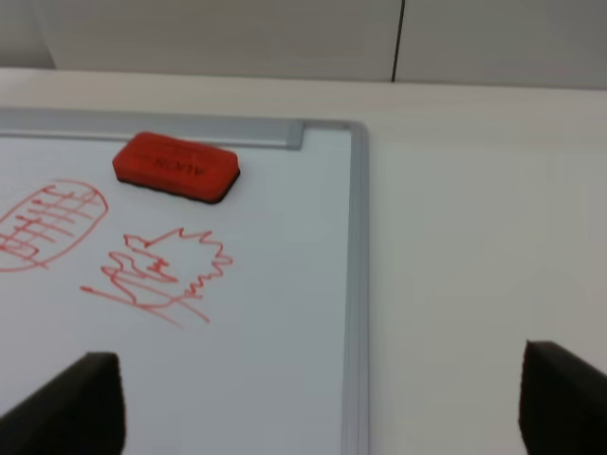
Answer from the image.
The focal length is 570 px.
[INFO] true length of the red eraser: 11.0 centimetres.
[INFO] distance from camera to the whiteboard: 44.2 centimetres.
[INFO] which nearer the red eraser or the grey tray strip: The red eraser.
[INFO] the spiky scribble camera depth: 45.2 centimetres.
